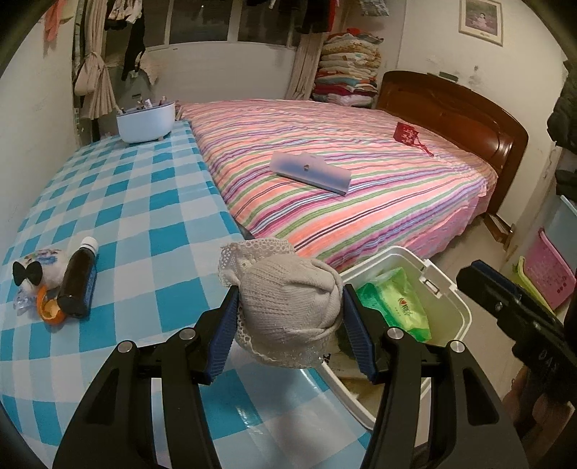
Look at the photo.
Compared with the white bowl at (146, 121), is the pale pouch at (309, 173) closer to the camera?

Yes.

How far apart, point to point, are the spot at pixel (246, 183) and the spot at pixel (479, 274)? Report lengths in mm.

406mm

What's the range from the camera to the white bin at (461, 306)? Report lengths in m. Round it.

0.23m from the camera.

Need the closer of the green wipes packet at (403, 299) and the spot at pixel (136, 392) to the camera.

the spot at pixel (136, 392)

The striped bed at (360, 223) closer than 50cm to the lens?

Yes.

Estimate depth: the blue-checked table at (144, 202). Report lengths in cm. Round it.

About 33cm from the camera.

